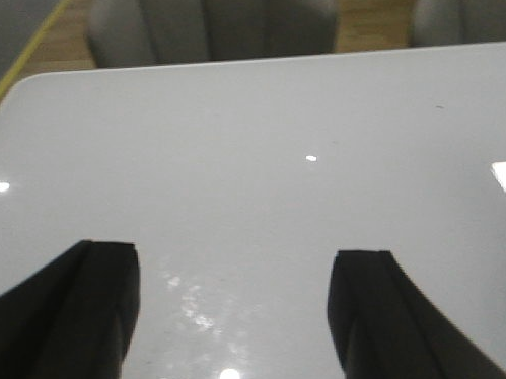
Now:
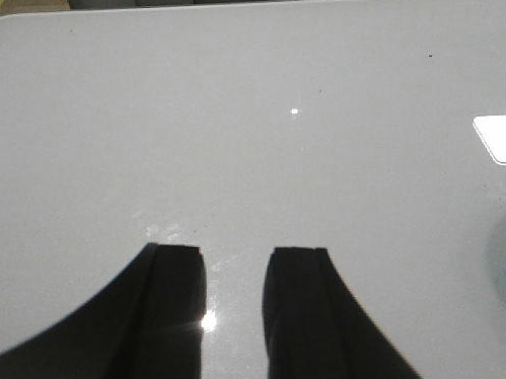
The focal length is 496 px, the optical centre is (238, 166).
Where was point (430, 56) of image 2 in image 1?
[440, 107]
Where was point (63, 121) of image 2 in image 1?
[91, 174]
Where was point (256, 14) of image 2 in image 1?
[271, 69]
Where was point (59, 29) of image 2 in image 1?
[85, 87]
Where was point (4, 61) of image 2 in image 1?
[34, 117]
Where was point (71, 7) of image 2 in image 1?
[96, 64]
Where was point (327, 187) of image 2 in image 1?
[347, 236]
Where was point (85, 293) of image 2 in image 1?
hidden
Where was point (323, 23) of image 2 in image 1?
[337, 77]
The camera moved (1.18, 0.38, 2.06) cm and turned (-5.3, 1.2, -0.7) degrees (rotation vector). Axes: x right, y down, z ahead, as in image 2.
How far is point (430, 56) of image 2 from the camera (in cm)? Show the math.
Match in image 1: (440, 107)
Lens distortion: small
Corrected for the turn = (440, 107) rotated by (5.3, -1.2, 0.7) degrees = (432, 63)
Disparity in y = 63 − 56 = 7 px, too small to triangulate
Depth ≈ 65.8 cm
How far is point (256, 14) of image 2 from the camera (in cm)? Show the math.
Match in image 1: (271, 69)
Lens distortion: small
Corrected for the turn = (271, 69) rotated by (5.3, -1.2, 0.7) degrees = (263, 21)
Disparity in x = 263 − 256 = 7 px, too small to triangulate
Depth ≈ 77.2 cm
